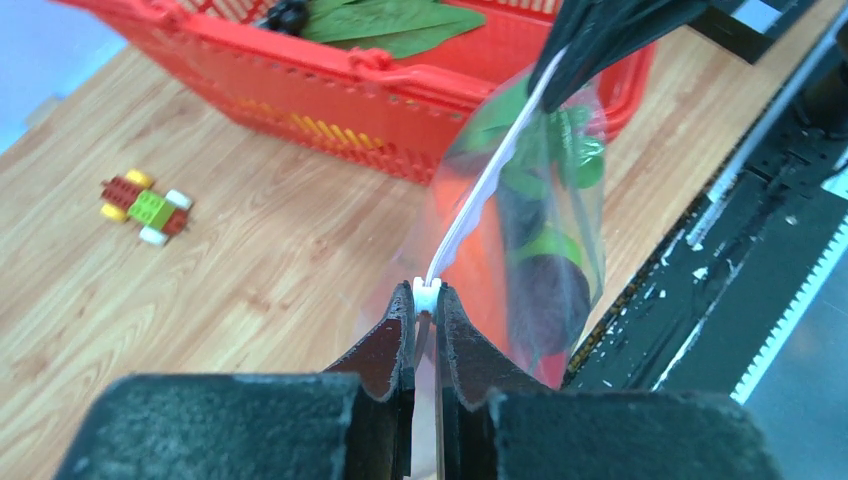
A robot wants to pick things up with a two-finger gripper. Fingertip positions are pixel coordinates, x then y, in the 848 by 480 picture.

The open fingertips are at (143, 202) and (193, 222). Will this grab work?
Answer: Yes

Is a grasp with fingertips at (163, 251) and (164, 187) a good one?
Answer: Yes

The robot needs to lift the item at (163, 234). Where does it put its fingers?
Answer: [[145, 245], [182, 189]]

